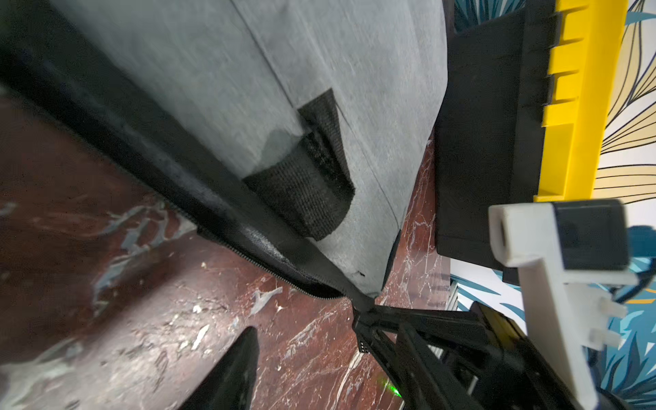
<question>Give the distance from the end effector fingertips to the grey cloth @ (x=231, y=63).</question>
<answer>Looks like 4.0in.</answer>
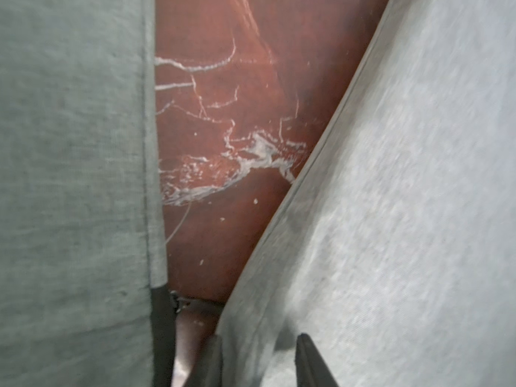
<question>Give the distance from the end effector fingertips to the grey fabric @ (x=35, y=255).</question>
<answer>Looks like 3.0in.</answer>
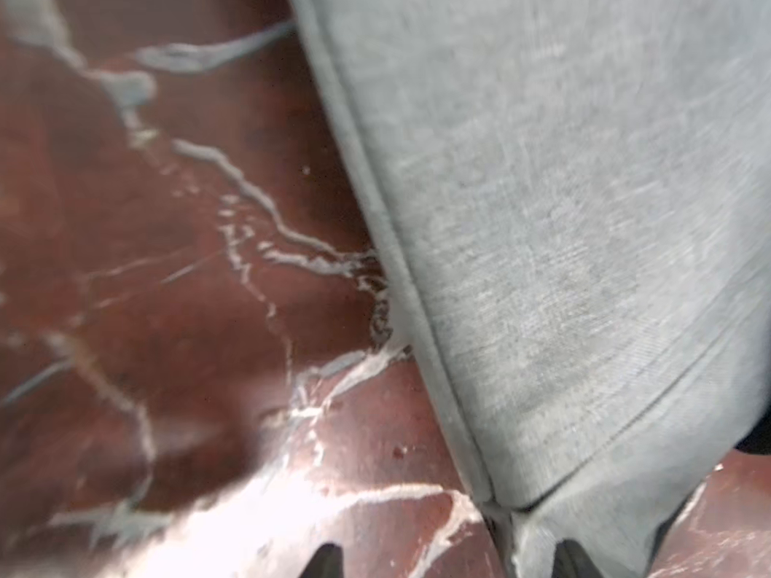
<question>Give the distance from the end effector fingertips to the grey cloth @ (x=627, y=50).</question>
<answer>Looks like 4.0in.</answer>
